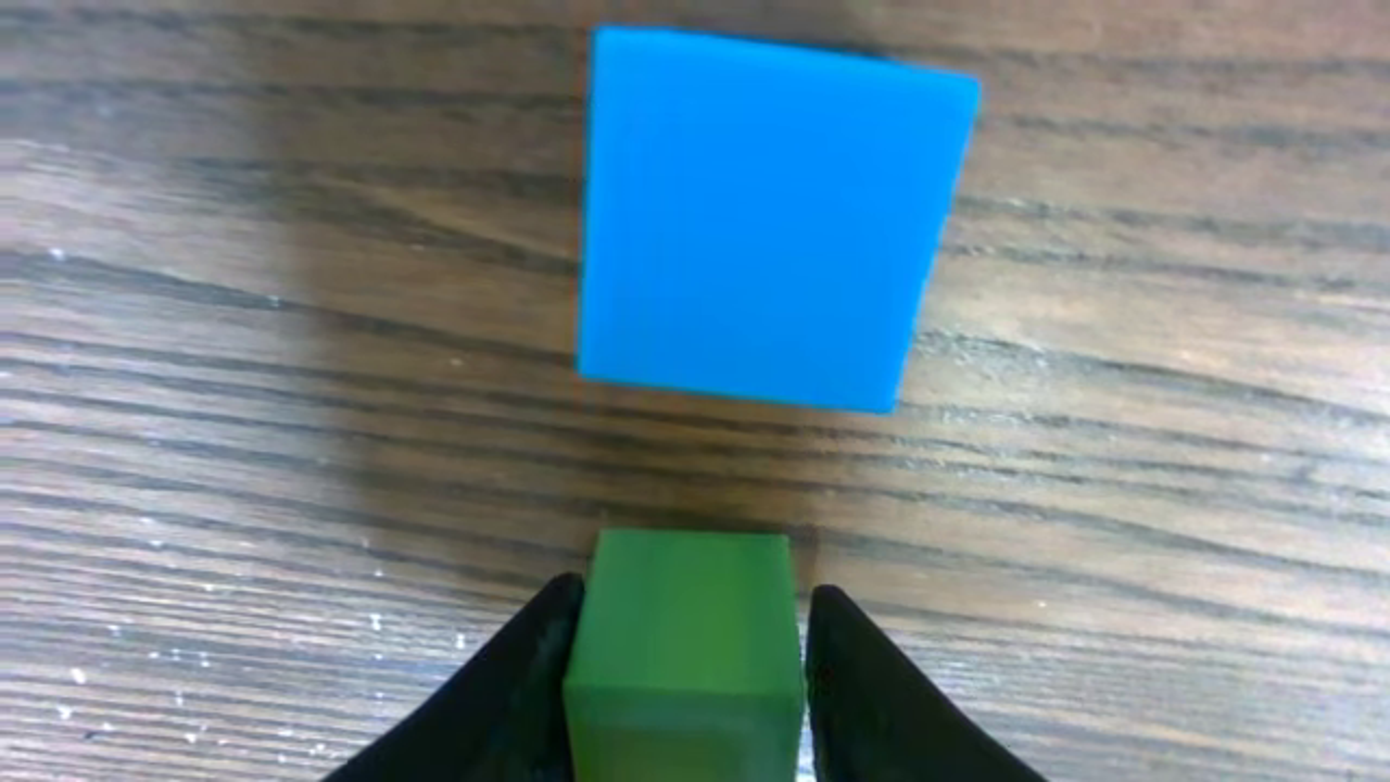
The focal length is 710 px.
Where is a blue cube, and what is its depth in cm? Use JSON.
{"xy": [778, 150], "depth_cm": 5.4}
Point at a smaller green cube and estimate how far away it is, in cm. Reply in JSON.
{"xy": [683, 680], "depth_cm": 7.8}
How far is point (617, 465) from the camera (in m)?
0.09
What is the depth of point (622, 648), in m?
0.08
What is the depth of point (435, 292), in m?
0.08
